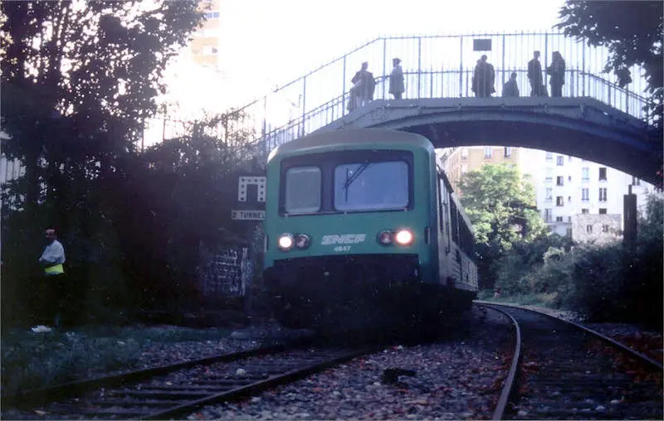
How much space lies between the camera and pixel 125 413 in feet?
18.9

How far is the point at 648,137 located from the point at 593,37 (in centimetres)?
483

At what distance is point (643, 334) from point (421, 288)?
17.3 ft

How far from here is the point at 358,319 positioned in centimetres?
1212

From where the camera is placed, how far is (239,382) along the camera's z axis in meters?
7.54

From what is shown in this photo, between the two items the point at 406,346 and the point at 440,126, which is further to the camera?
the point at 440,126

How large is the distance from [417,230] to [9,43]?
26.5 feet

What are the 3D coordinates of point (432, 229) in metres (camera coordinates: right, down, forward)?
(1.35, 0.26, 11.28)

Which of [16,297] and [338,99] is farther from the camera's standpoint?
[338,99]

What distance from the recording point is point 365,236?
37.1ft

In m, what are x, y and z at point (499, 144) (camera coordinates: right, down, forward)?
(4.77, -1.88, 23.75)

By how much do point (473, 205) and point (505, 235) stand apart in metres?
5.06

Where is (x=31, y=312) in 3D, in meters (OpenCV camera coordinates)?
(-4.50, 1.52, 12.45)

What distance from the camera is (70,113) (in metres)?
14.9

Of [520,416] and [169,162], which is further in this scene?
[169,162]

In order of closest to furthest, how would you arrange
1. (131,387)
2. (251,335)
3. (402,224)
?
(131,387) → (402,224) → (251,335)

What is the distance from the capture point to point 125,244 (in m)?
15.2

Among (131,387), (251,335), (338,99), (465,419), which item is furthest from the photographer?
(338,99)

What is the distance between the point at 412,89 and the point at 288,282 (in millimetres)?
9996

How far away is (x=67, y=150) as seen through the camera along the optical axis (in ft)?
48.2

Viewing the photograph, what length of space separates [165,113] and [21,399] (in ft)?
34.8

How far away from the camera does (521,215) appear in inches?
2677

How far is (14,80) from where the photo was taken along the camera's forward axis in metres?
14.5
